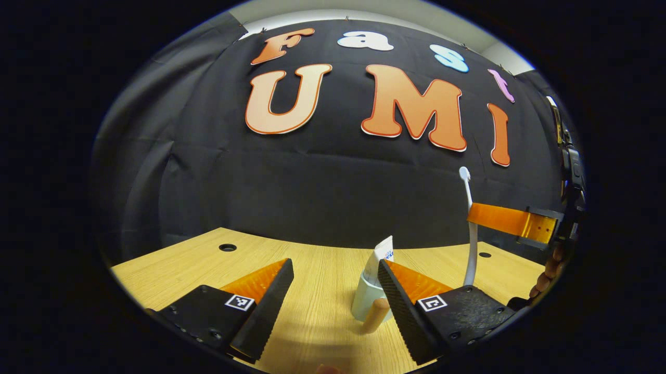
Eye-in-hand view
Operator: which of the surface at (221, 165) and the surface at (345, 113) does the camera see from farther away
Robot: surface at (221, 165)
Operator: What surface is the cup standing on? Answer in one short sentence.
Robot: It is standing on a light wooden table.
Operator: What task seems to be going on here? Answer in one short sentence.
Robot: A gripper is holding up a toothbrush near a cup, perhaps to put it in.
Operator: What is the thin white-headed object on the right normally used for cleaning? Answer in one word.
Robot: Teeth
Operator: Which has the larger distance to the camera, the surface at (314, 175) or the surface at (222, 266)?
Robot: surface at (314, 175)
